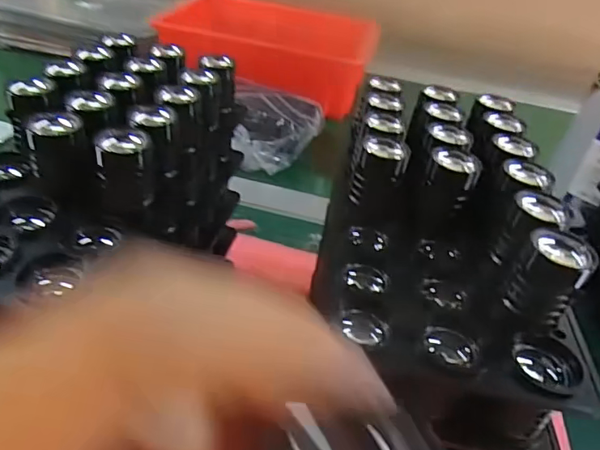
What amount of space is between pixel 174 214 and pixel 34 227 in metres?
0.076

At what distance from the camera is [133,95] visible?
24.8cm

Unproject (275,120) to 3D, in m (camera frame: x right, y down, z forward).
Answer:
(-0.026, -0.111, 0.520)

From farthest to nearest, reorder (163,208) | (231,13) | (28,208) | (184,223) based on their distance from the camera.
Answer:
(231,13), (184,223), (163,208), (28,208)

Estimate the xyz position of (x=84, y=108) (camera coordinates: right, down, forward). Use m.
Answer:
(-0.098, -0.053, 0.216)

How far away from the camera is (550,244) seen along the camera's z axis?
18.0 centimetres

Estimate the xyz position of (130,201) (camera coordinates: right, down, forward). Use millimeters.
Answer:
(-73, -10, 205)

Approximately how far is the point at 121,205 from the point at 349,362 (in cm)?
14.2

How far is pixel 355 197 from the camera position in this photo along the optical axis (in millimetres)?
237

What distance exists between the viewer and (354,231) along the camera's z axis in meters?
0.225

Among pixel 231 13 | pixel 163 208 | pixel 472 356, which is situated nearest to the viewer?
pixel 472 356

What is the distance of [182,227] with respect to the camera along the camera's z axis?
10.67 inches

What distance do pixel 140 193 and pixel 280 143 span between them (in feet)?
1.033

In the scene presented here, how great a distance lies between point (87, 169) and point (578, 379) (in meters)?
0.205

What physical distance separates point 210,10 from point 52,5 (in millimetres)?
400

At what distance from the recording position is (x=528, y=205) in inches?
7.88

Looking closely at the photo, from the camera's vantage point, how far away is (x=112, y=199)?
0.670 feet

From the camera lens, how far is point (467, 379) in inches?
7.06

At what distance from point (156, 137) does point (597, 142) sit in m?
0.399

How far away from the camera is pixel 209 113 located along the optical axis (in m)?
0.271

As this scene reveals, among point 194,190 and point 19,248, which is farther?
point 194,190

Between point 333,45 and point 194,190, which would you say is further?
point 333,45

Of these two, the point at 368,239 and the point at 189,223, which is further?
the point at 189,223
